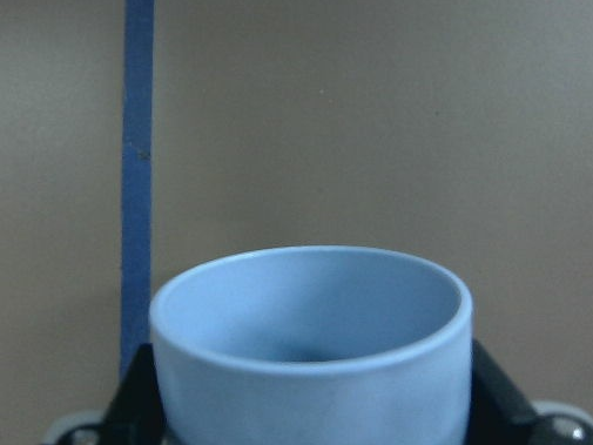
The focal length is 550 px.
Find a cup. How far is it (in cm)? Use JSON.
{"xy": [292, 345], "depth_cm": 17.2}
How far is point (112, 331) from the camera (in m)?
0.183
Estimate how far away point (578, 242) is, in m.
0.198
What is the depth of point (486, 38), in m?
0.196
